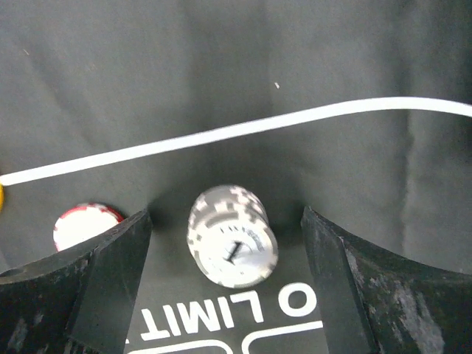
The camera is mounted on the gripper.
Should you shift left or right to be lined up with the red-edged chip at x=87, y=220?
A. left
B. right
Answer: A
